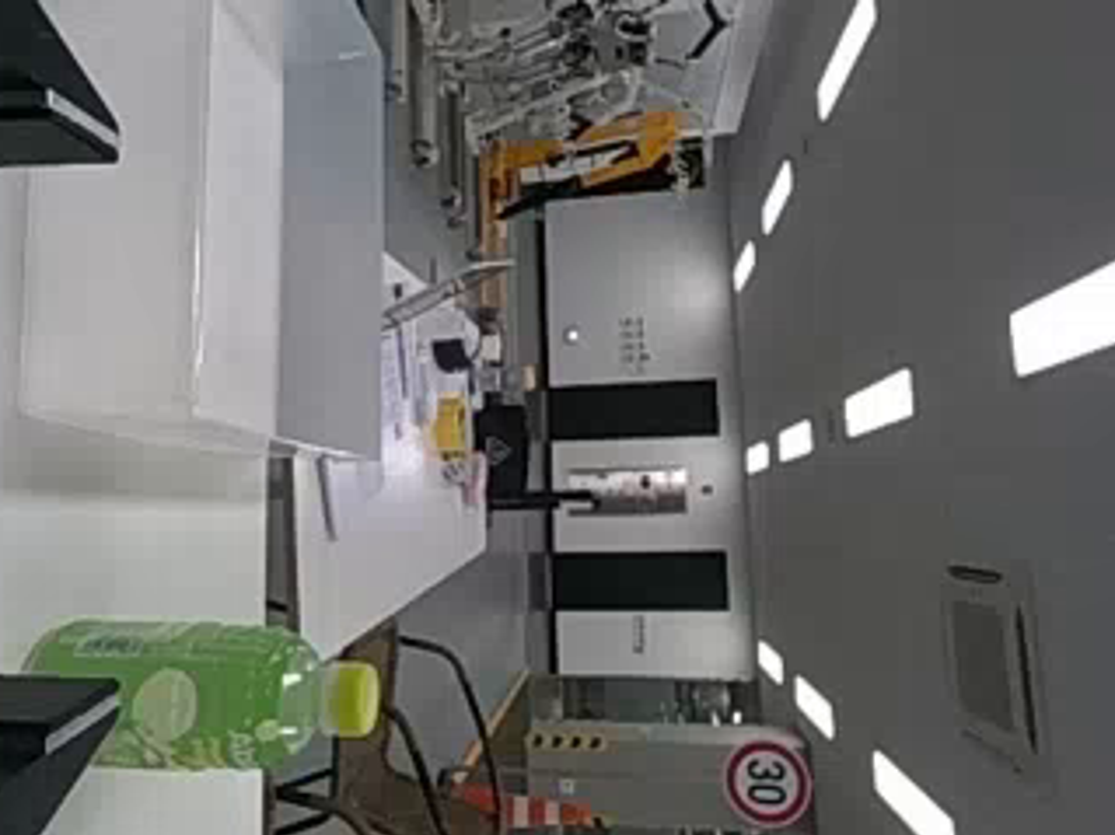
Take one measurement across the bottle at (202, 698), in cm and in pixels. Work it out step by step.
Actual span ≈ 6.1 cm
Endpoints: (202, 623), (202, 770)
Apparent span = 770 − 623 = 147 px
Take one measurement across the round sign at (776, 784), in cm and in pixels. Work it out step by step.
Actual span ≈ 48.2 cm
Endpoints: (725, 784), (812, 784)
Apparent span = 812 − 725 = 87 px
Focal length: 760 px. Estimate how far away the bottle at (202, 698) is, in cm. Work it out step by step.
Depth = focal length × actual span / apparent span = 760 × 6.1 / 147 = 31.5 cm
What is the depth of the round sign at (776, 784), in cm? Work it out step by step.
Depth = focal length × actual span / apparent span = 760 × 48.2 / 87 = 421.1 cm
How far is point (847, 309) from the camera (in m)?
5.45
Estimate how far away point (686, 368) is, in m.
9.05
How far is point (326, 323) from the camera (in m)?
0.59
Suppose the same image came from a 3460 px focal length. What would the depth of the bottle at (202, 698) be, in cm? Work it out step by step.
Depth = focal length × actual span / apparent span = 3460 × 6.1 / 147 = 143.6 cm
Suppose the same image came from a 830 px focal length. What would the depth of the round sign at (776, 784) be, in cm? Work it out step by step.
Depth = focal length × actual span / apparent span = 830 × 48.2 / 87 = 459.8 cm
